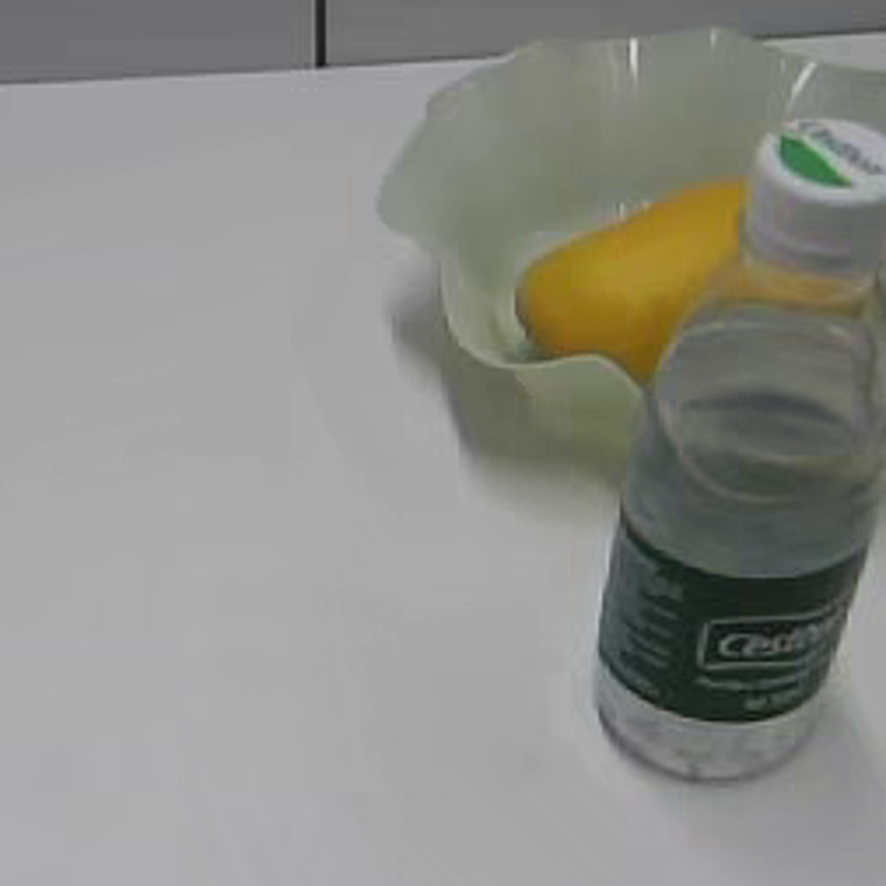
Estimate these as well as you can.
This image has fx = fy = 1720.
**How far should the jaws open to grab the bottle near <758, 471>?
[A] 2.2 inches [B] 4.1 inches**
[A] 2.2 inches

